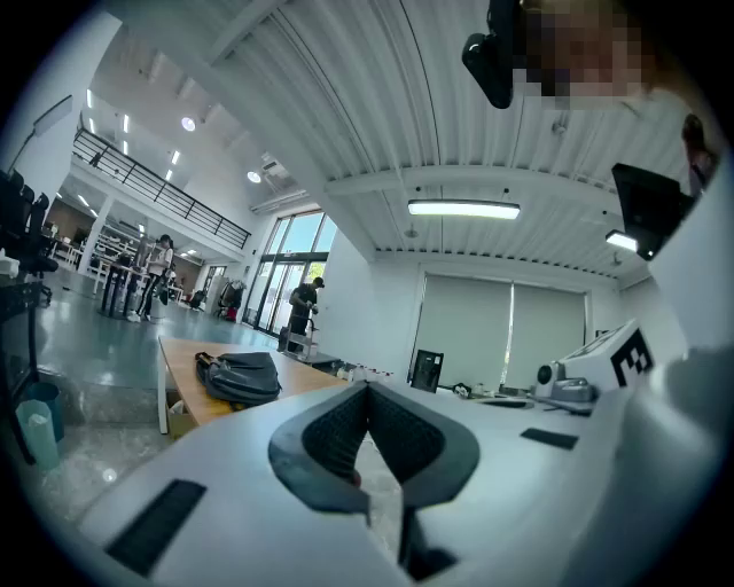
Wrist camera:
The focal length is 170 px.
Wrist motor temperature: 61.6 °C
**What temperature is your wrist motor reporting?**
My wrist motor is reporting 61.6 °C.

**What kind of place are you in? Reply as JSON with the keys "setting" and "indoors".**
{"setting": "large open workshop or office", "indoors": true}

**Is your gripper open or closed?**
The tips of my gripper's fingers are together, so it looks closed.

**Tell me the distance between the camera and the spot at pixel (x=239, y=376). (in metres)**
0.63 m

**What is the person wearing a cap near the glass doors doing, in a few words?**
Standing and looking down

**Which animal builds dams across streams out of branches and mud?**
Beavers build dams out of branches and mud.

